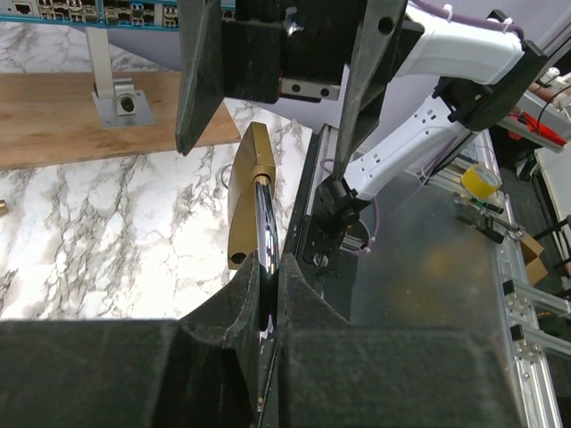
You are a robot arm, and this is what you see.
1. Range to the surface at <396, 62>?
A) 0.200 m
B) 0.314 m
B
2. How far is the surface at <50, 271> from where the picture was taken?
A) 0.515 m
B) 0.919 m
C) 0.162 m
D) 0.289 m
A
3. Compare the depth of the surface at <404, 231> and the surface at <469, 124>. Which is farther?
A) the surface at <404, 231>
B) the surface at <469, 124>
A
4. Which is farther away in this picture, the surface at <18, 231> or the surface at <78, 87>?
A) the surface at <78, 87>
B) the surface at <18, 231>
A
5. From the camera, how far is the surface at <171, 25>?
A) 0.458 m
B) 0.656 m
A
